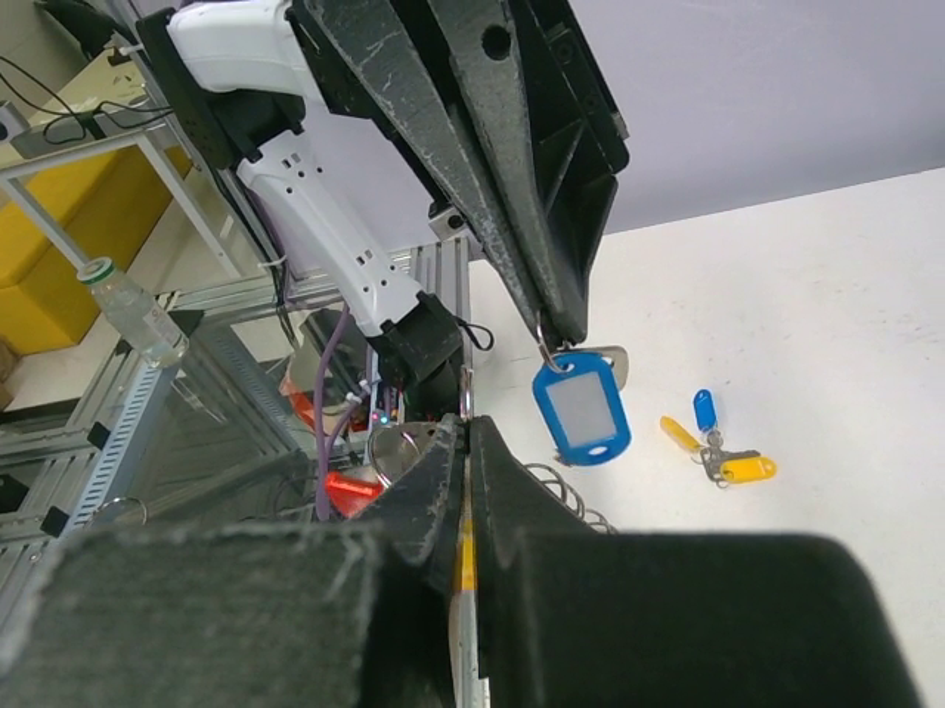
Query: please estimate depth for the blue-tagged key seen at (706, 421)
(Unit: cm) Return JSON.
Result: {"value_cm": 56.0}
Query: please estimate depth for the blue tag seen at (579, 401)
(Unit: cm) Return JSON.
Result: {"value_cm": 14.7}
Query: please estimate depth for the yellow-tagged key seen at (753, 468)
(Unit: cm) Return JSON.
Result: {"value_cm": 52.1}
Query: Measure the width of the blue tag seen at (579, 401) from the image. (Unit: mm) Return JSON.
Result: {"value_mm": 20}
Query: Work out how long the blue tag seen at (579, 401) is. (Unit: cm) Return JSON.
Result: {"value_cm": 3.1}
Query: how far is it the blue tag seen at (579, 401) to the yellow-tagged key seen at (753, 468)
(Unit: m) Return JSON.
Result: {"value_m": 0.447}
